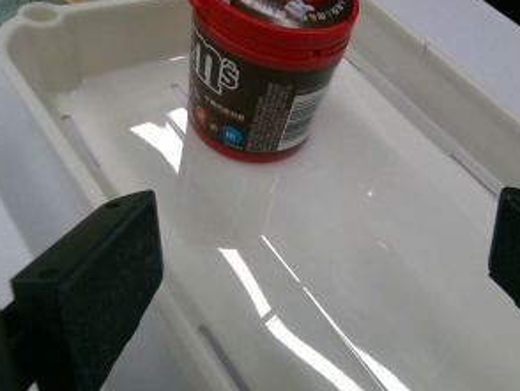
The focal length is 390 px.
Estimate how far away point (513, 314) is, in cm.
18.0
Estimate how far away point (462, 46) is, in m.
0.328
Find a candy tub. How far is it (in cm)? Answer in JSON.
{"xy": [267, 61], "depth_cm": 13.8}
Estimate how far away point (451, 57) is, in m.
0.312
